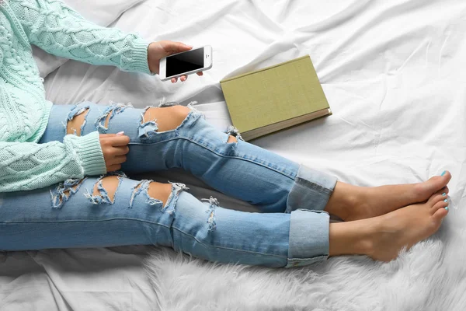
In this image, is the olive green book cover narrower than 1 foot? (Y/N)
Y
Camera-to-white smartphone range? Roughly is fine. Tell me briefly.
Close to 5 feet.
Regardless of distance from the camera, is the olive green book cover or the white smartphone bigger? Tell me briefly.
Larger one: the olive green book cover.
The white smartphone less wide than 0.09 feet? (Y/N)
N
